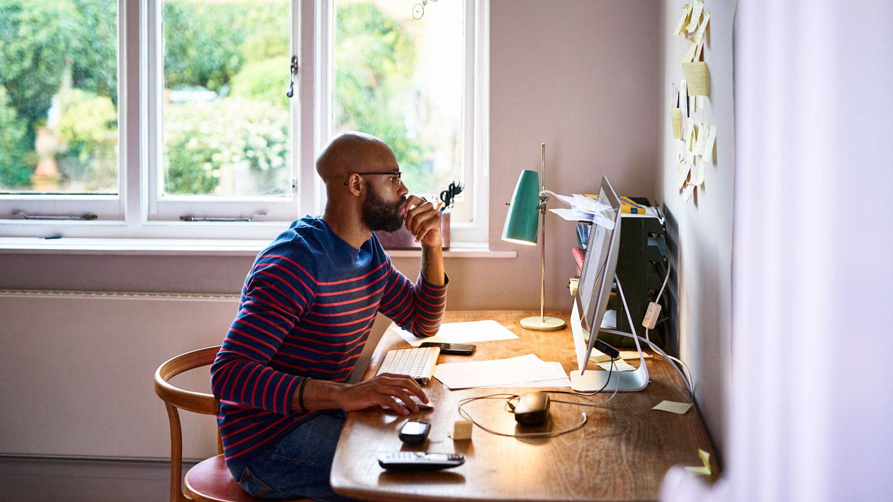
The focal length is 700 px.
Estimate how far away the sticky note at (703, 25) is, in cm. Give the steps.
Opposite edges: (707, 11), (698, 42)
True span ≈ 6.7 cm
Apparent span = sqrt((707 - 698)^2 + (42 - 11)^2) = 32 px
Depth = focal length * true span / apparent span = 700 * 6.7 / 32 = 146.6 cm
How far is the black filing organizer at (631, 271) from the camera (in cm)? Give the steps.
Opposite edges: (646, 213), (661, 348)
True span ≈ 34.7 cm
Apparent span = sqrt((661 - 646)^2 + (348 - 213)^2) = 136 px
Depth = focal length * true span / apparent span = 700 * 34.7 / 136 = 178.6 cm
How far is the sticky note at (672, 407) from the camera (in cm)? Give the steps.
Opposite edges: (655, 405), (690, 409)
True span ≈ 6.9 cm
Apparent span = sqrt((690 - 655)^2 + (409 - 405)^2) = 35 px
Depth = focal length * true span / apparent span = 700 * 6.9 / 35 = 138.0 cm
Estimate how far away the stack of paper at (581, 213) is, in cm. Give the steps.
Opposite edges: (549, 209), (614, 224)
True span ≈ 17.4 cm
Apparent span = sqrt((614 - 549)^2 + (224 - 209)^2) = 67 px
Depth = focal length * true span / apparent span = 700 * 17.4 / 67 = 181.8 cm
